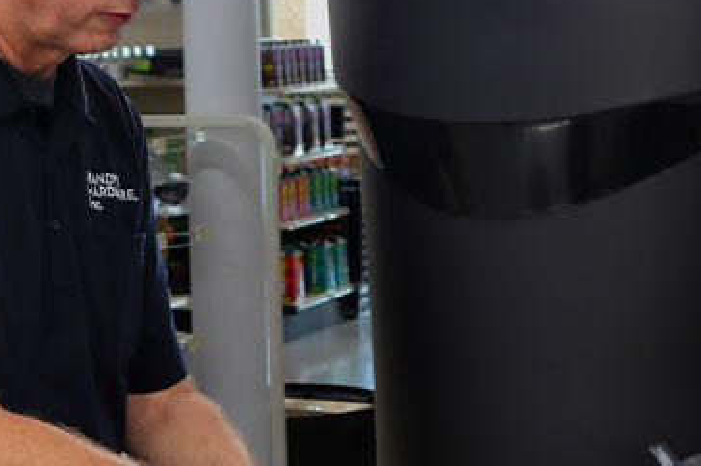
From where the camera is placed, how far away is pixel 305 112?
784 centimetres

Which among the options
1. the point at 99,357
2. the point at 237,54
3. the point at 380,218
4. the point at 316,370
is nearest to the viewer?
the point at 99,357

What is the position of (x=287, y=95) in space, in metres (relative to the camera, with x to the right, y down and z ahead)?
(-0.32, -0.70, 7.99)

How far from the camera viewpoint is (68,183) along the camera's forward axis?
4.78ft

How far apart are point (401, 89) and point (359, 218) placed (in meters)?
6.91

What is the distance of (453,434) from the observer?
1740mm

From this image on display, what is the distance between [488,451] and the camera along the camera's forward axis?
1.71m

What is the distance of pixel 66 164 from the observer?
146cm

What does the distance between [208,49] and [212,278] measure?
516 millimetres

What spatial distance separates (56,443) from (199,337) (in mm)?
2387

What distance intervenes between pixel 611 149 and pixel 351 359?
6.00 meters

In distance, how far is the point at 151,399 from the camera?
1.65 metres

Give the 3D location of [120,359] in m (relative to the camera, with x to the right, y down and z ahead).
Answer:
(-0.22, 0.12, 1.52)

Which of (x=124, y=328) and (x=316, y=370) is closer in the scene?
(x=124, y=328)

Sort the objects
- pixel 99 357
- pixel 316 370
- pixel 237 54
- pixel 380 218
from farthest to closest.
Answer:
pixel 316 370, pixel 237 54, pixel 380 218, pixel 99 357

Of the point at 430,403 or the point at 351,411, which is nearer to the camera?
the point at 430,403

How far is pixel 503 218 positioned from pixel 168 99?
16.3ft

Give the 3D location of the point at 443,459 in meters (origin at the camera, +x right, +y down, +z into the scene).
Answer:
(0.10, 0.25, 1.76)

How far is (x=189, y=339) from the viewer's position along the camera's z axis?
399 cm

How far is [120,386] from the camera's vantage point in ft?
5.04

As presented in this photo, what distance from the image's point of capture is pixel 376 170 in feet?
5.98

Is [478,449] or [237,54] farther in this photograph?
[237,54]

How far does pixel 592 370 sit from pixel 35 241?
0.61m
